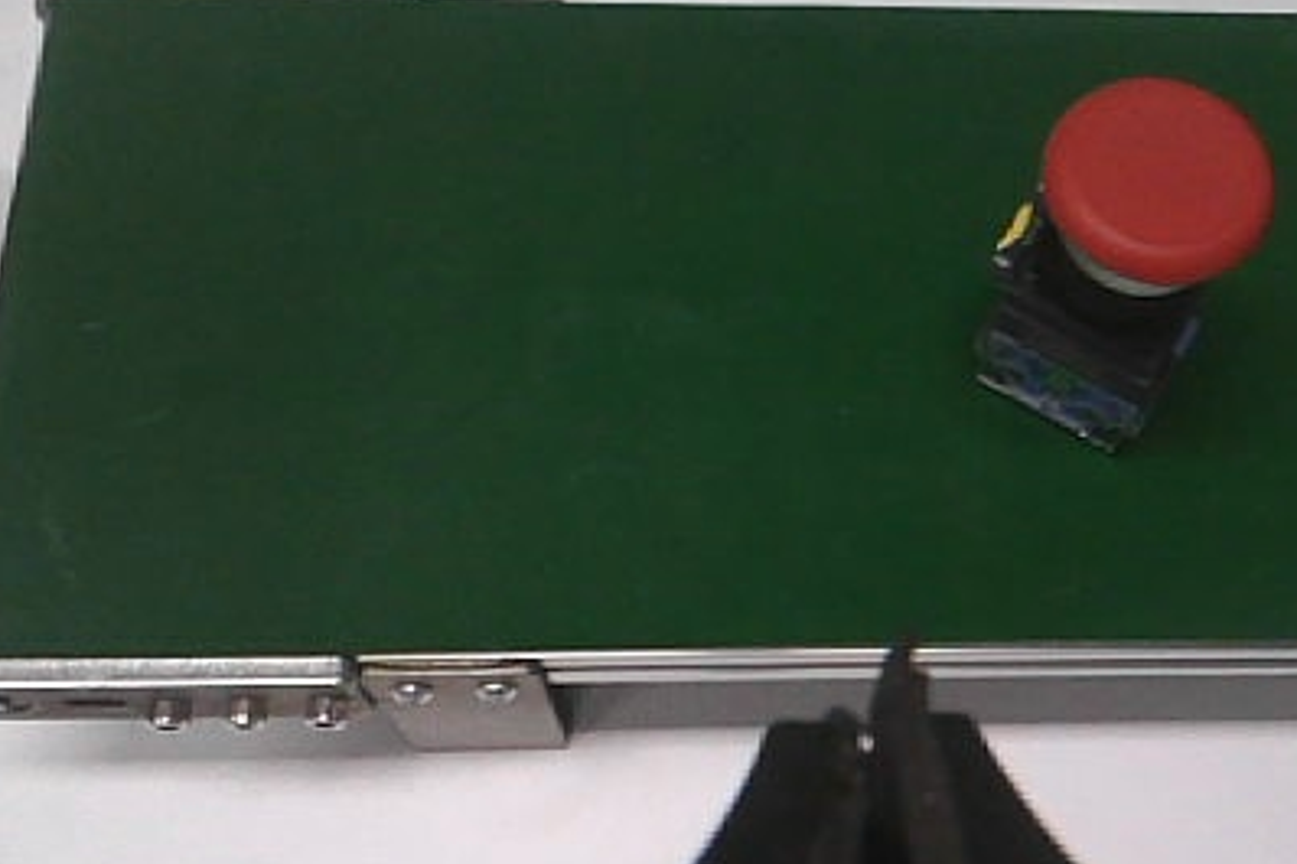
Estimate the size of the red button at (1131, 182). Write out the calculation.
True size: about 3.7 cm
Endpoints: (1044, 182), (1272, 182)
Size in pixels = 1272 - 1044 = 228 px
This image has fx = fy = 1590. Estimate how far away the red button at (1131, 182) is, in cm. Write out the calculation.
Depth = focal length * true size / size in pixels = 1590 * 3.7 / 228 = 25.8 cm
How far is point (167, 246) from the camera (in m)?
0.33
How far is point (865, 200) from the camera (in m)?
0.34
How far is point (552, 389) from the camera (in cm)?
31.9
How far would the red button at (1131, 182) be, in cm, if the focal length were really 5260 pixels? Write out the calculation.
Depth = focal length * true size / size in pixels = 5260 * 3.7 / 228 = 85.4 cm
